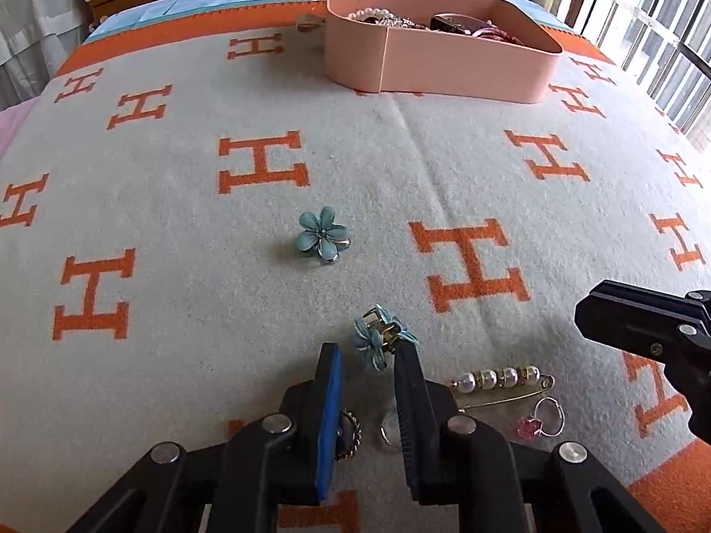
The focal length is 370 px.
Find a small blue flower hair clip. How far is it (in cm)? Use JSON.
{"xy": [322, 237], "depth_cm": 14.6}
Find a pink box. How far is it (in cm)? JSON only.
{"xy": [365, 57], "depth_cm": 20.0}
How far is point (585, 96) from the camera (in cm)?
26.2
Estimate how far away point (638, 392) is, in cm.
12.7
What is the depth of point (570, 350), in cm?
13.8
